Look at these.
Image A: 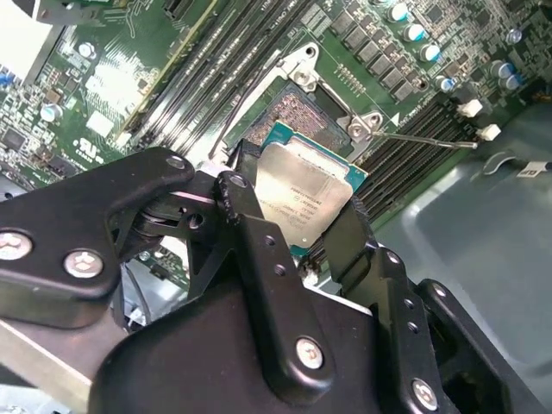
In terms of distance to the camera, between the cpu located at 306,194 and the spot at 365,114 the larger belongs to the spot at 365,114.
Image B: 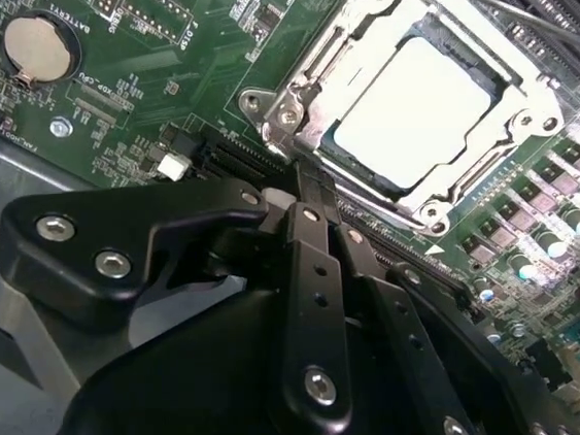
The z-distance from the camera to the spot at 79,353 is 66 millimetres.
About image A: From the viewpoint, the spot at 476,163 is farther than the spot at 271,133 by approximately 80 millimetres.
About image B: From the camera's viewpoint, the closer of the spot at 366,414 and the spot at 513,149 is the spot at 366,414.
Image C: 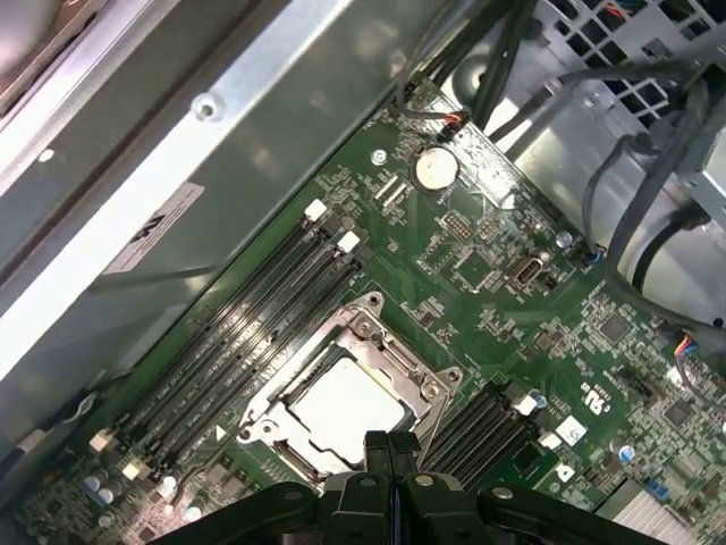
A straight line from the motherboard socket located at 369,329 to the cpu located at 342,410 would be 42 millimetres long.
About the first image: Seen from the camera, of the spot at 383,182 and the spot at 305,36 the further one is the spot at 383,182.
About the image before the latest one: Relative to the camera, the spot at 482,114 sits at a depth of 145 millimetres.
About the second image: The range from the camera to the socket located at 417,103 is 138 millimetres.
